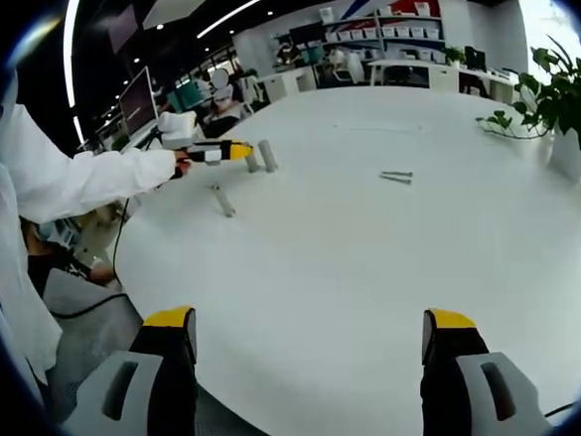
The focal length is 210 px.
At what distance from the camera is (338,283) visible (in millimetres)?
208

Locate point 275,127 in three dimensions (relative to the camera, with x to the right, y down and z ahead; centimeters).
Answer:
(-4.9, -29.0, 63.2)

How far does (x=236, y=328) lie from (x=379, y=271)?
164 mm

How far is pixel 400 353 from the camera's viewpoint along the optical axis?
136mm

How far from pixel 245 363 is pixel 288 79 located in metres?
3.772

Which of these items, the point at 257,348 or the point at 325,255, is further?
the point at 325,255

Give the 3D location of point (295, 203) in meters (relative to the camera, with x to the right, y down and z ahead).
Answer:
(0.008, -0.023, 0.324)

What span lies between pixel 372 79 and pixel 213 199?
303.0cm

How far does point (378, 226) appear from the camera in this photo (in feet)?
0.802

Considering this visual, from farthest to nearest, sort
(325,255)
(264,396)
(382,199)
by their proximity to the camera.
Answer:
1. (382,199)
2. (325,255)
3. (264,396)

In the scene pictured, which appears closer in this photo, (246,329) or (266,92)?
(246,329)

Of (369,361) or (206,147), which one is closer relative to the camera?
(369,361)

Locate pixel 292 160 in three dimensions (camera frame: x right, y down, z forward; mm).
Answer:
(4, -121, 430)

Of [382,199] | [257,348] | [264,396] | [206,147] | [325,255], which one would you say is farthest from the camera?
[206,147]

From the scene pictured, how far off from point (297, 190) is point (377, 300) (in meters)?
0.220

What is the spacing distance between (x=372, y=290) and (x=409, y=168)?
0.230 metres

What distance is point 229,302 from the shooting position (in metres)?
0.226

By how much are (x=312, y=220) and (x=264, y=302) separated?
12.7cm

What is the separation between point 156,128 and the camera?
607 millimetres

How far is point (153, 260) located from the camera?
32.6 cm

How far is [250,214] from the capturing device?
33.5 cm

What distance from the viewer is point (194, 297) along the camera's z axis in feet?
0.798

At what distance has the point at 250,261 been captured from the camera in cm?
26.3
